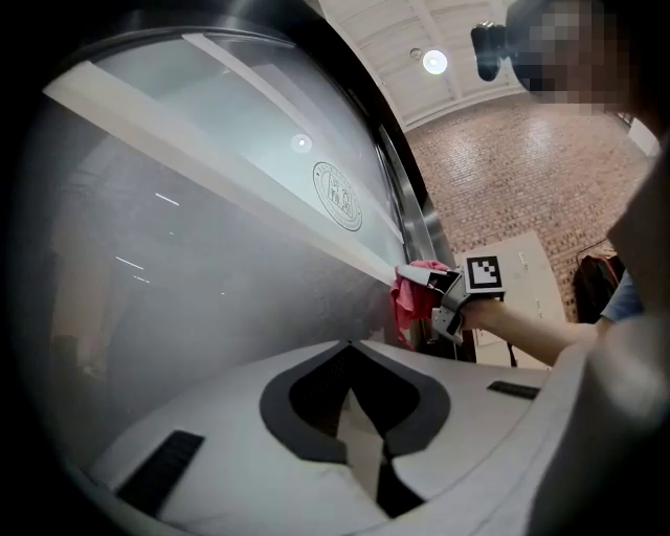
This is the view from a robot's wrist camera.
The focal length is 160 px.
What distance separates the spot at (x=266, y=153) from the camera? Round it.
approx. 14 centimetres
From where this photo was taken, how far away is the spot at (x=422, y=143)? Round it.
approx. 265 centimetres
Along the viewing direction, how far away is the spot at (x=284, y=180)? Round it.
approx. 15 centimetres
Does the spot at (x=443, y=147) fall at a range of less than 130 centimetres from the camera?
no
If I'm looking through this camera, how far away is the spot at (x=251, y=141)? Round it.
approx. 12 centimetres
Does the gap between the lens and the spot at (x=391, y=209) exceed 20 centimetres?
yes
